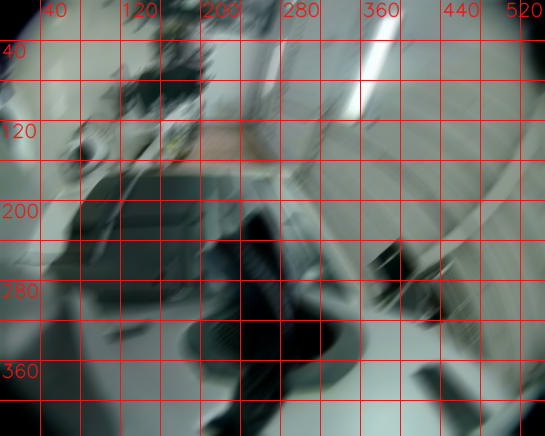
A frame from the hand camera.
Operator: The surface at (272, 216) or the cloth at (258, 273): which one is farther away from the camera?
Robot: The surface at (272, 216)
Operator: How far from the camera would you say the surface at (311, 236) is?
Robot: Around 42.0 cm
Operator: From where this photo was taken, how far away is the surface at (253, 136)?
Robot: Around 389.9 cm
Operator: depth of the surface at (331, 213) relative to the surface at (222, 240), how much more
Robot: Around 185.9 cm
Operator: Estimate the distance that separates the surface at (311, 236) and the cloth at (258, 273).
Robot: Around 37.4 cm
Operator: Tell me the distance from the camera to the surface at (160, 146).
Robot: Around 147.7 cm
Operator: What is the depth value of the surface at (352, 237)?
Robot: Around 160.5 cm
